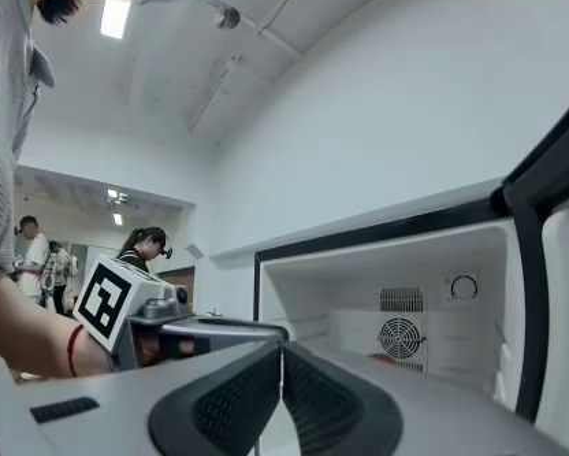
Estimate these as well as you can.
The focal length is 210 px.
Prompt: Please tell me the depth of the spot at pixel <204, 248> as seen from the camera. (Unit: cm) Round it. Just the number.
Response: 227

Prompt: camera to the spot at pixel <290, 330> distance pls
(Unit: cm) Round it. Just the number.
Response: 39

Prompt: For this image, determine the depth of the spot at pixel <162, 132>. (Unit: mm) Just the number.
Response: 2197

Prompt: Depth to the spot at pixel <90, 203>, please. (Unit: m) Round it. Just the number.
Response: 3.91

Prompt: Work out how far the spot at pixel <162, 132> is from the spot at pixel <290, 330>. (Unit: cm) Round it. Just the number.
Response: 273

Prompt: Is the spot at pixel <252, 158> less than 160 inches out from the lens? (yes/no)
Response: Yes

